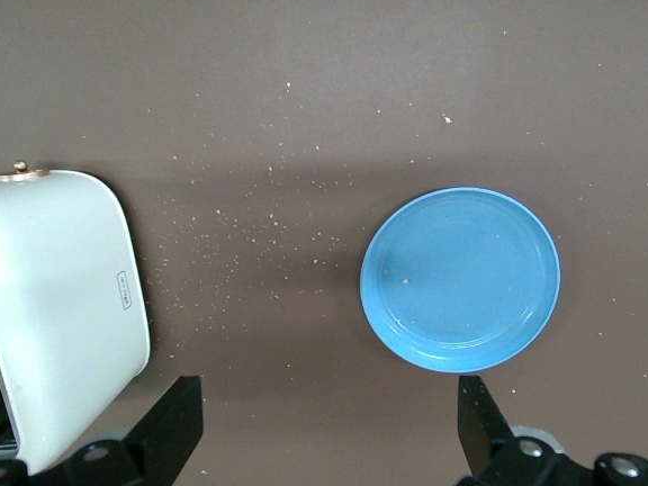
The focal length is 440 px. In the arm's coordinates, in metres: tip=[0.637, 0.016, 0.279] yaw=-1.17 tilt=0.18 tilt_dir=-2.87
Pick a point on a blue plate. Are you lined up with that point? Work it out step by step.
Blue plate: at (461, 269)
Where the gripper would land: (355, 206)
Gap right in the image ≈ 0.109 m
Gap up in the image ≈ -0.067 m
Image right, in the arm's axes = (cos(yaw), sin(yaw)) = (cos(-1.17), sin(-1.17)) = (0.390, -0.921)
Image up, in the arm's axes = (-sin(yaw), cos(yaw)) = (0.921, 0.390)
Move = gap right × image right + gap up × image up = 0.109 × (0.390, -0.921) + (-0.067) × (0.921, 0.390) = (-0.019, -0.127) m
Target = tip + move = (0.637, 0.016) + (-0.019, -0.127) = (0.618, -0.111) m
Length of the move = √((-0.019)² + (-0.127)²) = 0.128 m
Lined up (within 0.02 m)? 0.128 ≥ 0.02, so no
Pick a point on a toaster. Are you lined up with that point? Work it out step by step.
Toaster: at (71, 322)
Where the gripper would land: (355, 206)
Gap right in the image ≈ -0.223 m
Gap up in the image ≈ -0.061 m
Image right, in the arm's axes = (cos(yaw), sin(yaw)) = (cos(-1.17), sin(-1.17)) = (0.390, -0.921)
Image up, in the arm's axes = (-sin(yaw), cos(yaw)) = (0.921, 0.390)
Move = gap right × image right + gap up × image up = -0.223 × (0.390, -0.921) + (-0.061) × (0.921, 0.390) = (-0.143, 0.182) m
Target = tip + move = (0.637, 0.016) + (-0.143, 0.182) = (0.494, 0.198) m
Length of the move = √((-0.143)² + 0.182²) = 0.231 m
Lined up (within 0.02 m)? 0.231 ≥ 0.02, so no
